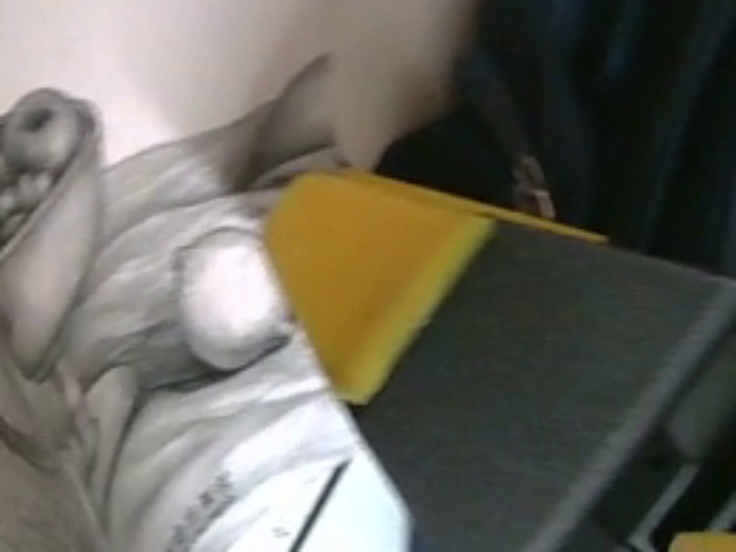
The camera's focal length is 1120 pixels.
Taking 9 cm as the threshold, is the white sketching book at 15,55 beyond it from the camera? Yes
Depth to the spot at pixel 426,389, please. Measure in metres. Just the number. 0.162
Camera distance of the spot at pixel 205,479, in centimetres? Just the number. 21.5
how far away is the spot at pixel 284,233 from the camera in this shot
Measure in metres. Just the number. 0.182
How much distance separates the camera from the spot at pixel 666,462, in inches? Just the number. 6.6
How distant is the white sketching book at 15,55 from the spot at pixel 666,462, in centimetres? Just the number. 11.8
